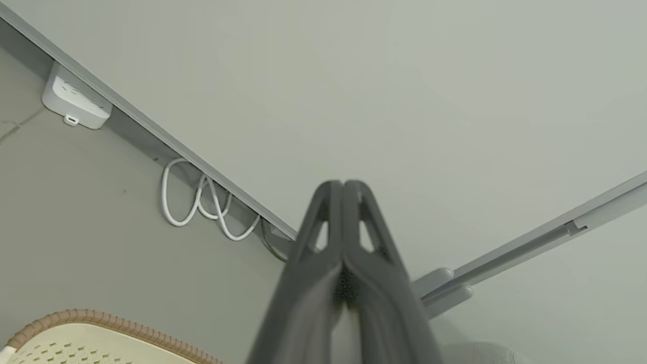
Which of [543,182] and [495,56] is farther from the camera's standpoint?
[543,182]

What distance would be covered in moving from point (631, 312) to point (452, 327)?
39.7 cm

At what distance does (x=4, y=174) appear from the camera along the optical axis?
58.5 cm

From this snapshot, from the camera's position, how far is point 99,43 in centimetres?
64.7

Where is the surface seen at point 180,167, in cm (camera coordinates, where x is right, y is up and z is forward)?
(-26.2, 2.7, 83.4)

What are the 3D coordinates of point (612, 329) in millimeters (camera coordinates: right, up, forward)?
(669, -343, 984)

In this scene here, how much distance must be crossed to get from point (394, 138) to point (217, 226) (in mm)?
361

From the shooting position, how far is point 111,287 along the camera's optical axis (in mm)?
612

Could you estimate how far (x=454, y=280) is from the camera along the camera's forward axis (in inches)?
36.45

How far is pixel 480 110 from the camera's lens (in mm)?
672

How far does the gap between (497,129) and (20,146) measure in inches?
27.47

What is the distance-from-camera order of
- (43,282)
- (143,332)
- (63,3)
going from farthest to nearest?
(63,3) > (43,282) > (143,332)

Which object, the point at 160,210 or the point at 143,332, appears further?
the point at 160,210

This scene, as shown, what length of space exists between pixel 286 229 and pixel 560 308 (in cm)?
63.3

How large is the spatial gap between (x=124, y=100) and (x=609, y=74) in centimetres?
74.1

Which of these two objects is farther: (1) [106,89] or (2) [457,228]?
(2) [457,228]

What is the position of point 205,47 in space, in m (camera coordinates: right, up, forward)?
(-0.169, 0.194, 0.639)

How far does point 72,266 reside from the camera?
58.8 cm

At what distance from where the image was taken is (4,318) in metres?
0.502

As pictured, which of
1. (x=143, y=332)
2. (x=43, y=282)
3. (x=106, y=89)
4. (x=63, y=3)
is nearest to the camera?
(x=143, y=332)

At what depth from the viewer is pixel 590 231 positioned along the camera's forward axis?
32.00 inches

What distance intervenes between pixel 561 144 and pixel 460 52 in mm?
245

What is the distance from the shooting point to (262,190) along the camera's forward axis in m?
0.799
